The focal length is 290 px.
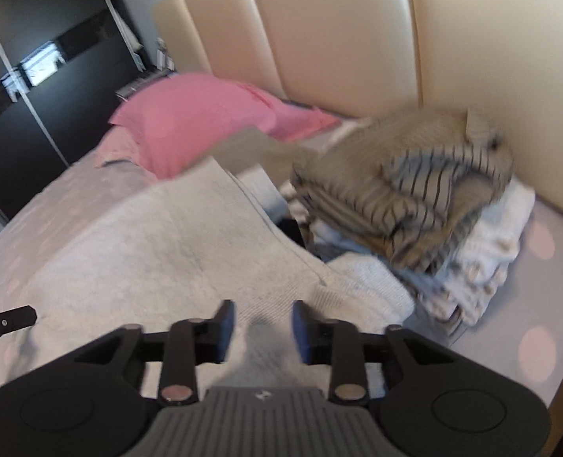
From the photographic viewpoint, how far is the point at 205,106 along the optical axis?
2.309 ft

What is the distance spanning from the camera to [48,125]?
163.9 cm

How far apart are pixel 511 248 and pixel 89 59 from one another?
2564 mm

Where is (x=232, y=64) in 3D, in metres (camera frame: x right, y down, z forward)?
(-0.183, -0.639, 1.004)

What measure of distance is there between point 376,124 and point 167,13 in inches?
52.87

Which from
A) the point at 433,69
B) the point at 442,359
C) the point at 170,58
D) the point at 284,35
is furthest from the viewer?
the point at 170,58

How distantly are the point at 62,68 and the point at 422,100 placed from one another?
236.8 cm

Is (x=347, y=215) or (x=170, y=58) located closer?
(x=347, y=215)

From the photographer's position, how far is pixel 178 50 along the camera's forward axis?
1271mm

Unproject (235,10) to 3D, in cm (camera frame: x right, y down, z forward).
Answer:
(-14.0, -71.9, 76.5)

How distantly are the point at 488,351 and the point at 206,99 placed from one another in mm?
811

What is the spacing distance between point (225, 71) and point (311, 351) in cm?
123.0

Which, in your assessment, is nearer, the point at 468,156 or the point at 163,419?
the point at 163,419

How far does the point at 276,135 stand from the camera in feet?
2.226

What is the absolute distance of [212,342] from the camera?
0.089m

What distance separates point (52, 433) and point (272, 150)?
1.877 feet

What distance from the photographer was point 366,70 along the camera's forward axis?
1.944 feet

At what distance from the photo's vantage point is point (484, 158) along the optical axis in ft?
0.897

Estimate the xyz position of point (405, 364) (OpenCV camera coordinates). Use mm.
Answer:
(33, 35, 66)

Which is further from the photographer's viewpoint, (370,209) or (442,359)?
(370,209)

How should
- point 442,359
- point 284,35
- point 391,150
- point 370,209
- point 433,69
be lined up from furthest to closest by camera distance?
point 284,35 > point 433,69 > point 391,150 > point 370,209 > point 442,359

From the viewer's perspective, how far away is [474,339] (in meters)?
0.302

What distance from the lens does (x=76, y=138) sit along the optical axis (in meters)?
1.845
